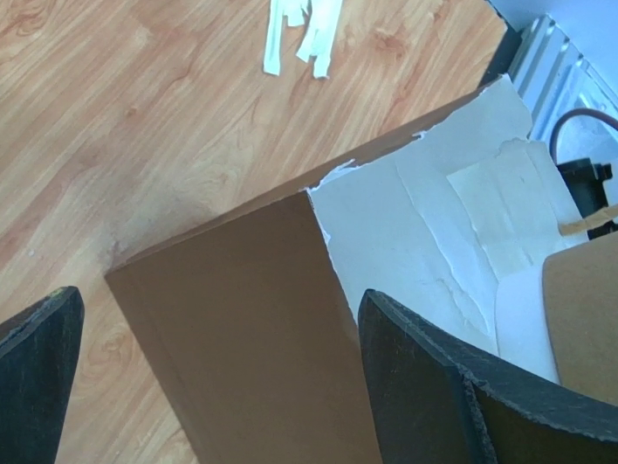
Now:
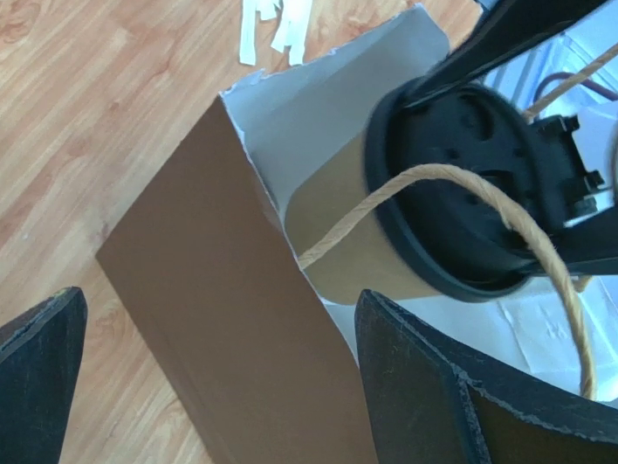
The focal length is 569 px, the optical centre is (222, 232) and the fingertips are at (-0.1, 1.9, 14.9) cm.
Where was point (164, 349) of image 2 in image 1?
[171, 377]
